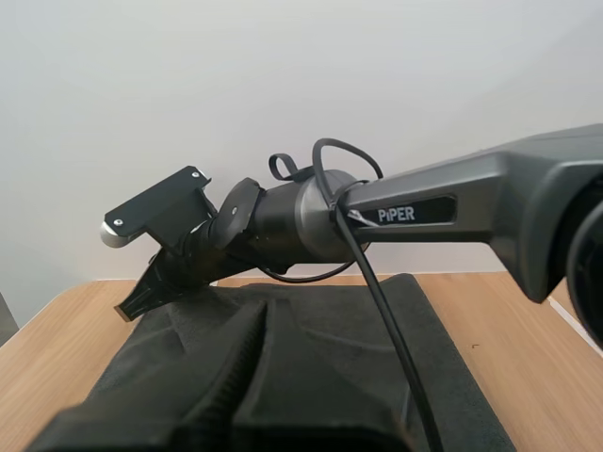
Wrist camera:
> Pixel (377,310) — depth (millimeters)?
450mm
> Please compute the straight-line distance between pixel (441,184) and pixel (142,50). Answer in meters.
0.383m
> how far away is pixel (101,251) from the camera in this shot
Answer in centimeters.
52.2cm
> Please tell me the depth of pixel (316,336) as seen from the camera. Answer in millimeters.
407mm
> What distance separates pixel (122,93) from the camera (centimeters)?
42.9cm
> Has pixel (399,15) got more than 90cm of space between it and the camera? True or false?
false
